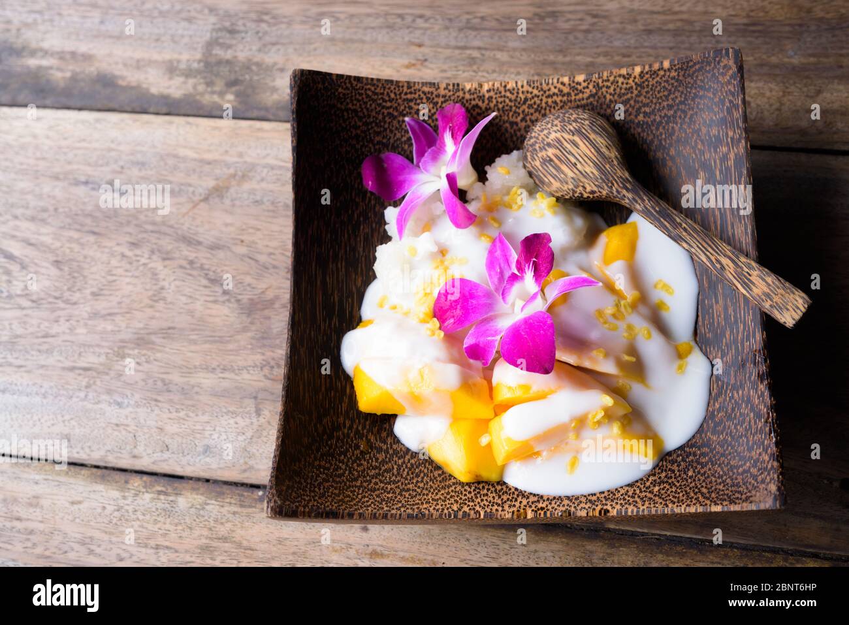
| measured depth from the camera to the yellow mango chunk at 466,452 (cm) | 46 |
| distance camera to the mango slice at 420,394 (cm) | 46 |
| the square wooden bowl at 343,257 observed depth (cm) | 51 |
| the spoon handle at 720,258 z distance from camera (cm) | 46 |
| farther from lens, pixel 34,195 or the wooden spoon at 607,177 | pixel 34,195 |
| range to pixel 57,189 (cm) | 57 |
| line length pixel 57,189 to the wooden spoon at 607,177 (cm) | 28 |
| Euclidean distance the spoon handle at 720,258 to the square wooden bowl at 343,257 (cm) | 17 |
